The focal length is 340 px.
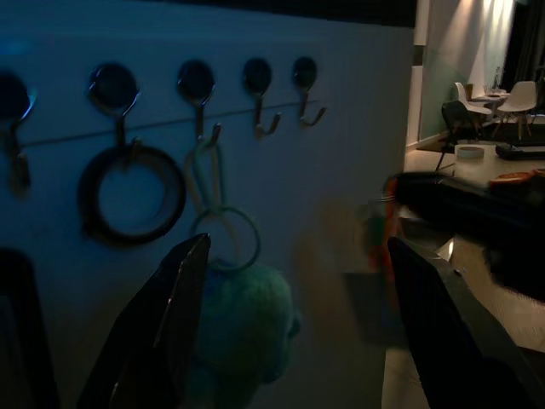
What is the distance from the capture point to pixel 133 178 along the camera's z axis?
17.0 cm

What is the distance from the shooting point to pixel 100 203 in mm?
161

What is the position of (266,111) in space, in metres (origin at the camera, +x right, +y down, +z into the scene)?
(-0.004, -0.062, 0.224)

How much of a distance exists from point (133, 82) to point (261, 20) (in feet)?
0.304

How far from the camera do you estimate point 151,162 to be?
17.5cm

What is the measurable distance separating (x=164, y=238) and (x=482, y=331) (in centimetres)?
16.2

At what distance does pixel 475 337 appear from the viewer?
6.5 cm

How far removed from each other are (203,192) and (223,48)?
83 millimetres

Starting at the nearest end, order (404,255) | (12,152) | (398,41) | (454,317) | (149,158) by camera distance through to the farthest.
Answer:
1. (454,317)
2. (404,255)
3. (12,152)
4. (149,158)
5. (398,41)

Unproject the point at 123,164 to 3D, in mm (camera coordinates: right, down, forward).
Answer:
(-73, -20, 165)

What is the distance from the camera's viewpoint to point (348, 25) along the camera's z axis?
0.263m

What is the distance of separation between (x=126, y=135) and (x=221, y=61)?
0.070 m

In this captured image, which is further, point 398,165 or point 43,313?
point 398,165

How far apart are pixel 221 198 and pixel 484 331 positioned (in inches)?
6.56

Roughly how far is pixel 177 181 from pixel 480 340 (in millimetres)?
156

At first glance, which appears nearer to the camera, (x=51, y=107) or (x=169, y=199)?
(x=51, y=107)

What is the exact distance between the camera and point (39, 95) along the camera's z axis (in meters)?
0.137

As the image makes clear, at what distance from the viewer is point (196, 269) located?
0.095m

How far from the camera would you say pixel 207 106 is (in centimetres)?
19.3

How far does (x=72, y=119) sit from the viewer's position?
14.7cm

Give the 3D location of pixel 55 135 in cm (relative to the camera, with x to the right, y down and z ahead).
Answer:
(-9.2, -3.0, 14.4)

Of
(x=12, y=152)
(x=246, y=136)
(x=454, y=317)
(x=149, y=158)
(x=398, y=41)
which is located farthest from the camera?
(x=398, y=41)

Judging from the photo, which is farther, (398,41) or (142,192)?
(398,41)
